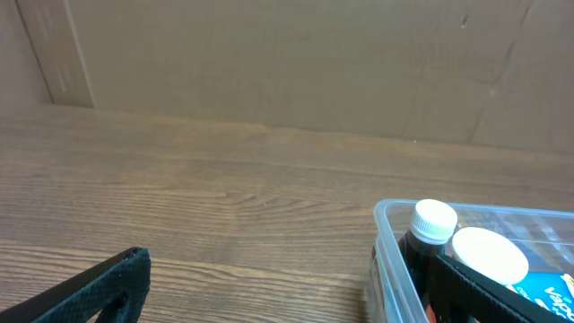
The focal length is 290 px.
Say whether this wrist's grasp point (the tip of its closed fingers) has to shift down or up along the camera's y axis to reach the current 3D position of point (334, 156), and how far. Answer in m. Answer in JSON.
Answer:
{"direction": "up", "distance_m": 0.044}

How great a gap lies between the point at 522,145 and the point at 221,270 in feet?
2.21

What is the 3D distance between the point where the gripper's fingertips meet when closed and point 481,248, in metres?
0.12

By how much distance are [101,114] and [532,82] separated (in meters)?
0.86

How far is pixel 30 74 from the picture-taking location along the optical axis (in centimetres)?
59.0

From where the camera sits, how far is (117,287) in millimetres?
78

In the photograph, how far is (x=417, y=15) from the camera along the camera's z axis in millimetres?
508

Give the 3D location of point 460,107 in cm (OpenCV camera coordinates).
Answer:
(34.8, -11.2, 58.5)

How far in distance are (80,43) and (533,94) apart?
0.89 metres

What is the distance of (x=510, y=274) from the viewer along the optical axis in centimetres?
13.6

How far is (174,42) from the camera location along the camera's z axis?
55.2 cm

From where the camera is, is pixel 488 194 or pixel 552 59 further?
pixel 552 59

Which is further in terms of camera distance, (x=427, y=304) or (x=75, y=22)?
(x=75, y=22)

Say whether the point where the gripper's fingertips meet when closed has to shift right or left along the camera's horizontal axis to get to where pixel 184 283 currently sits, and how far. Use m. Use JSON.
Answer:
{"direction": "left", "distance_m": 0.098}

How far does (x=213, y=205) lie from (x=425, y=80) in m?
0.46

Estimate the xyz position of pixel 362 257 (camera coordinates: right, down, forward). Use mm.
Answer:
(82, 105, 322)

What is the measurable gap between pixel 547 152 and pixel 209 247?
71.2cm

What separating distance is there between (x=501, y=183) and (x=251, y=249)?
439mm

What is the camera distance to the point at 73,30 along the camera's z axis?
552 mm

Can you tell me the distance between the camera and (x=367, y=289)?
0.27 metres

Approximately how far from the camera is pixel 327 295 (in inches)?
10.90

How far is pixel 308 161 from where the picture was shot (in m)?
0.50

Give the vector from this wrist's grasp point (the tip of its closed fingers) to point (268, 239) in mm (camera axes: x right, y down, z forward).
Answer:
(-22, 54, 239)

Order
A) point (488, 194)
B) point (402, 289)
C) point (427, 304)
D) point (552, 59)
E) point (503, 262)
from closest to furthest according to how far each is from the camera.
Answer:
point (503, 262) → point (402, 289) → point (427, 304) → point (488, 194) → point (552, 59)

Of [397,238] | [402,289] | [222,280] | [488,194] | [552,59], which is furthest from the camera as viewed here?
[552,59]

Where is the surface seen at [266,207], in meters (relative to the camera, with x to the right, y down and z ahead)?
(-0.028, 0.059, 0.383)
